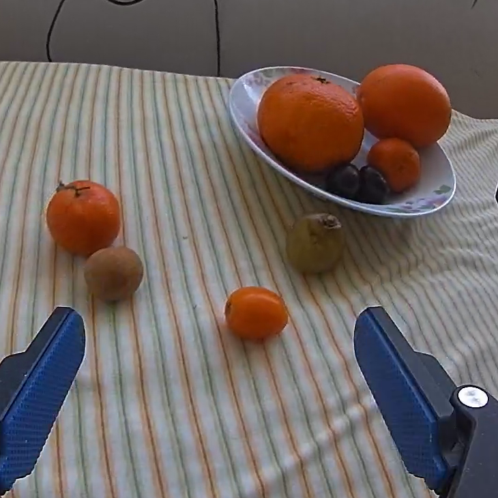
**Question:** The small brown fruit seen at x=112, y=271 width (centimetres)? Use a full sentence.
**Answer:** To fit around the small brown fruit seen at x=112, y=271, the fingers should spread 2.6 centimetres.

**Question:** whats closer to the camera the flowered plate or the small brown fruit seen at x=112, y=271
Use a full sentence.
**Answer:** Between the flowered plate and the small brown fruit seen at x=112, y=271, the one more in the foreground is the small brown fruit.

